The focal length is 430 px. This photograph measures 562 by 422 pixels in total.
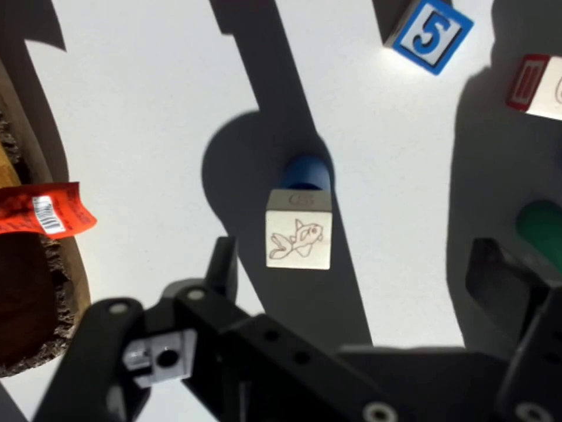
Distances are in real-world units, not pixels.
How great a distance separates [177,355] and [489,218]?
0.780 ft

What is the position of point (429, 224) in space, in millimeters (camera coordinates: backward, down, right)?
(-288, 9, 99)

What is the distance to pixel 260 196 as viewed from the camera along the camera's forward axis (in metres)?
0.29

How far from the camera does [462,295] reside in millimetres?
306

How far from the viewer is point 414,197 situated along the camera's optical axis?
282 mm

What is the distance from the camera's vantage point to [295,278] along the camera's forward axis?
0.31m

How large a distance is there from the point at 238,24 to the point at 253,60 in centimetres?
2.2

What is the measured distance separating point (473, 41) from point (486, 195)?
9.4cm

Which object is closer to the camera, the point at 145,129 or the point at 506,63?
the point at 506,63

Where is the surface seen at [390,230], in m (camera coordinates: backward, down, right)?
(-0.291, 0.013, 0.073)

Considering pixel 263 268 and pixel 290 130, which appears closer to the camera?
pixel 290 130

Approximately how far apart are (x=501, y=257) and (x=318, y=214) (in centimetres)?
7.7

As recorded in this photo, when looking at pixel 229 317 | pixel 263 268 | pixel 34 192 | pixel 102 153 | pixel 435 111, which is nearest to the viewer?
pixel 229 317

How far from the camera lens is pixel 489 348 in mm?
320

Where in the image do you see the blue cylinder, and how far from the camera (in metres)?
(306, 173), 0.246 metres

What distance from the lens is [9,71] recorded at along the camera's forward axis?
0.27 m

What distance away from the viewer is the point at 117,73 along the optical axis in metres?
0.27

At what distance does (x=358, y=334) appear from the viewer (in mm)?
325

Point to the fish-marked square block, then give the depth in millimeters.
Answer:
(298,239), 199 millimeters
